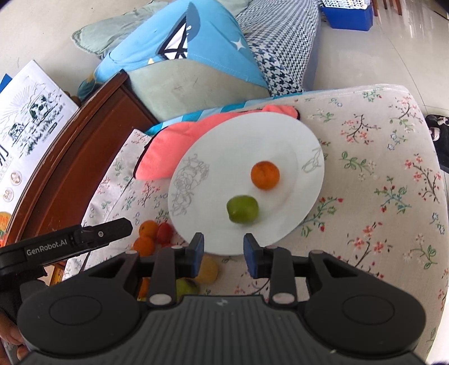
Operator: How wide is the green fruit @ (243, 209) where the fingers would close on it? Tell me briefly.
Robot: Something like 3.2 cm.
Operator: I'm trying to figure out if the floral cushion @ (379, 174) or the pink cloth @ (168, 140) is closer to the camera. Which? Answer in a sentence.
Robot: The floral cushion is closer to the camera.
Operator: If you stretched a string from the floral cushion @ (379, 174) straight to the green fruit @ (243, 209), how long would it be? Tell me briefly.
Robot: Approximately 15.5 cm.
